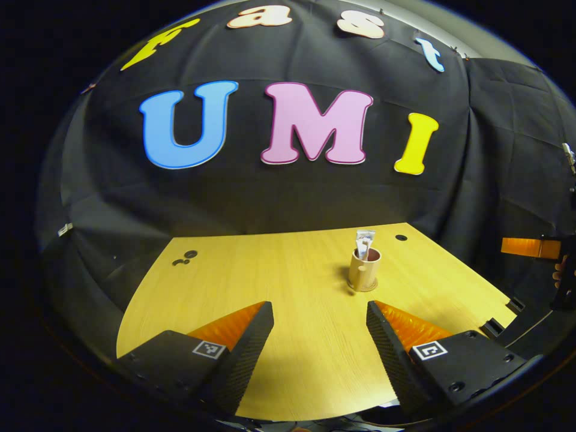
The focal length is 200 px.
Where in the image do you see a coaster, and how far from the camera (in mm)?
(372, 287), 447 mm

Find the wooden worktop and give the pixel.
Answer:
(298, 360)

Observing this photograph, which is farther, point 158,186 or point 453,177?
point 453,177

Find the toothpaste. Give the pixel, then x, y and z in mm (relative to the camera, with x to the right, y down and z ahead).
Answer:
[365,242], at (180, 72, 422)

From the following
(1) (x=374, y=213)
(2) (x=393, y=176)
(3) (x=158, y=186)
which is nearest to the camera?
(3) (x=158, y=186)

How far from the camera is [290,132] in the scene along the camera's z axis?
53.8 cm

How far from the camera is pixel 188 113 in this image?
0.45 m

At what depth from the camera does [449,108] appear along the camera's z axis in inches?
19.27

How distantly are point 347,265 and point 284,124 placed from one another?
1.742ft

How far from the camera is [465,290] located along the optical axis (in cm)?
34.7

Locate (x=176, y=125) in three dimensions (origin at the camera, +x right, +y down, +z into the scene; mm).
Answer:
(-358, -310, 458)

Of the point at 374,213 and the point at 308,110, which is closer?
the point at 308,110

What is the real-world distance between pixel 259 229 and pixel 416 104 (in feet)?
2.74

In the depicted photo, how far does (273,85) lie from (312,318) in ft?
2.33

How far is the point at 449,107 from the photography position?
1.590 ft

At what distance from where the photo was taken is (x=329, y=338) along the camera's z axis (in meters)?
0.31

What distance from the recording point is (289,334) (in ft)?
1.08

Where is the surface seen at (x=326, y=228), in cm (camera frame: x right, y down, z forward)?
(15.6, 5.7, 76.8)

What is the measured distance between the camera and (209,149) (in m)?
0.53

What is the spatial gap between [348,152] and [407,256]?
46.9 cm
